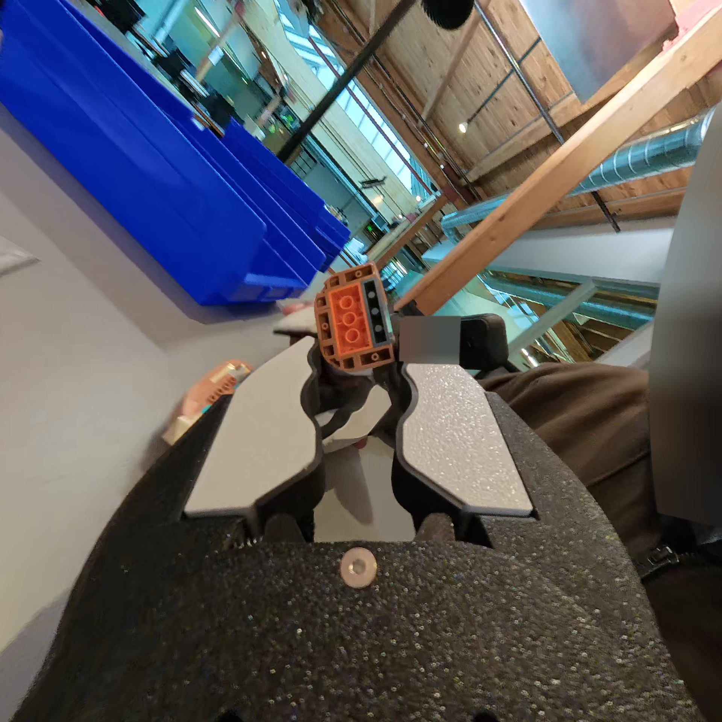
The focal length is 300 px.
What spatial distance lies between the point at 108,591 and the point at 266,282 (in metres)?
0.30

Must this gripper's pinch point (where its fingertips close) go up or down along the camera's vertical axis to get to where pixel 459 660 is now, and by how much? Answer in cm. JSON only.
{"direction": "down", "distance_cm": 4.9}

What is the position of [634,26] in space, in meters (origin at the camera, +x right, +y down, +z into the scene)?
(1.383, -1.691, 1.532)

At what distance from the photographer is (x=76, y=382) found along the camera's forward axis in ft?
0.50

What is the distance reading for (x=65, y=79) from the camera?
0.25 metres

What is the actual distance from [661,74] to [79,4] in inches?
123.19

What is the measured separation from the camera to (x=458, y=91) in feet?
13.62

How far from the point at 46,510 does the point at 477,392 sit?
0.522ft

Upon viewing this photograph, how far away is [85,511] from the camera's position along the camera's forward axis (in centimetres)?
12.0

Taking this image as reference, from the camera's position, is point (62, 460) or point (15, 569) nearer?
point (15, 569)

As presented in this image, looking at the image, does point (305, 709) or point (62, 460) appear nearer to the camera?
point (305, 709)

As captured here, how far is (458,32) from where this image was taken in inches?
131.87

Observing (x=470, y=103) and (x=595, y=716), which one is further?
(x=470, y=103)

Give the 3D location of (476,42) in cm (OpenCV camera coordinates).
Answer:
(127.7, -351.4, 334.4)

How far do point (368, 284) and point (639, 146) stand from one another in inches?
109.91

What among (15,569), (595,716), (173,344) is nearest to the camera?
(595,716)

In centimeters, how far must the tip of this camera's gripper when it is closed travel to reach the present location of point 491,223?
184.2

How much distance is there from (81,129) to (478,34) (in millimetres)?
4667

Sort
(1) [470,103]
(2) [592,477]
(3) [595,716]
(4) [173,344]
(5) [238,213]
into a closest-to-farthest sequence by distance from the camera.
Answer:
(3) [595,716]
(4) [173,344]
(5) [238,213]
(2) [592,477]
(1) [470,103]

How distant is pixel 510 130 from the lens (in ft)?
12.83

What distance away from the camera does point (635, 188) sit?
114.95 inches

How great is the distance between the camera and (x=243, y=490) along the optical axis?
6.6 centimetres

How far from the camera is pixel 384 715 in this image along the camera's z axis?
36 millimetres

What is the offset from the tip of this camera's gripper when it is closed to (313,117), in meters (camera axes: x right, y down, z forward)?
(-0.210, -1.076, 1.208)

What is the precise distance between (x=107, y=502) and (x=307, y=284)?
0.38m

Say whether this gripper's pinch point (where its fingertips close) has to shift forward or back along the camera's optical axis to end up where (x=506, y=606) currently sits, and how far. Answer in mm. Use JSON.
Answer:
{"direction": "back", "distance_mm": 99}

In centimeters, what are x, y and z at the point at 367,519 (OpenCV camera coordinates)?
(0.6, 13.5, 25.8)
